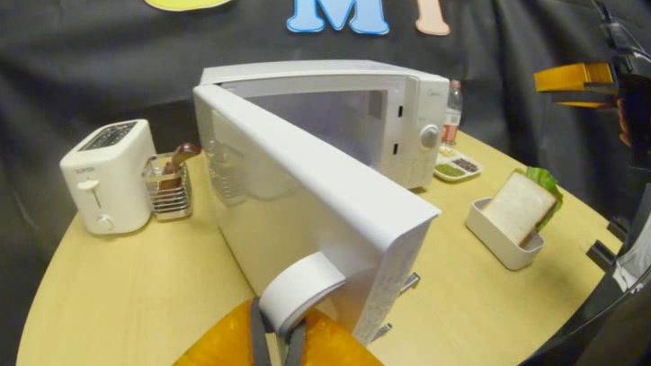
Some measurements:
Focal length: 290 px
Between the spot at pixel (230, 166) and the spot at pixel (160, 58), which is further from where the shot was taken?
Answer: spot at pixel (160, 58)
which is nearer, the spot at pixel (487, 65) or the spot at pixel (182, 122)
Answer: spot at pixel (182, 122)
Give the depth of the spot at pixel (365, 245) relative to the camera. Answer in millimeters.
Answer: 106
Work out how far the spot at pixel (211, 34) is from the camera's viewpoint. Answer in millimeters.
Answer: 606
Distance of the spot at pixel (481, 102) from the lens? Answer in millimeters.
Answer: 1055
